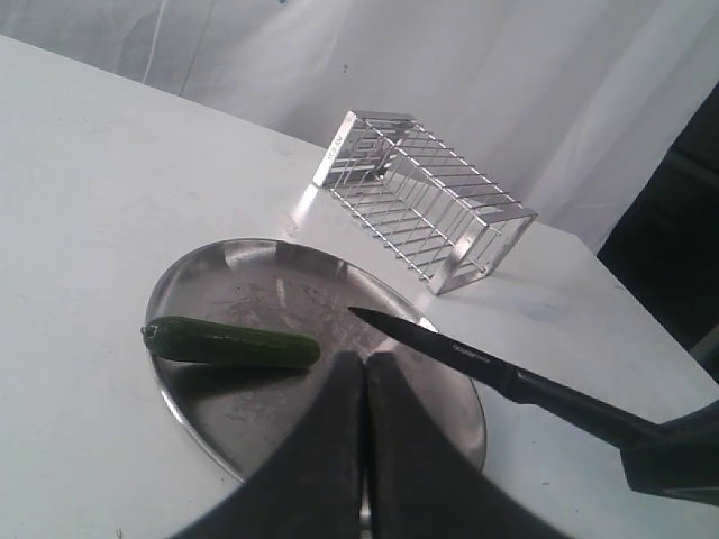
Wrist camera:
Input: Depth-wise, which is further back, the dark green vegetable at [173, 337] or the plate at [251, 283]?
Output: the plate
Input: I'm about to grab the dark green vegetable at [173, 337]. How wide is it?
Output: 0.02m
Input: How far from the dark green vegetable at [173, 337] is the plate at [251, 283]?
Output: 0.12m
